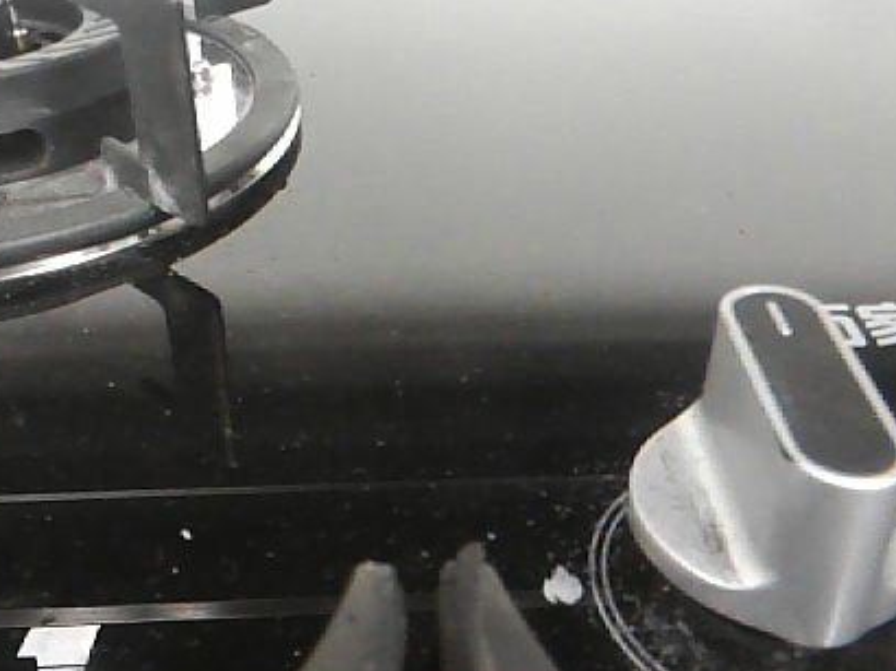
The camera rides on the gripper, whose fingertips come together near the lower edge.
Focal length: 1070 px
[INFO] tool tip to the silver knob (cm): 5.4
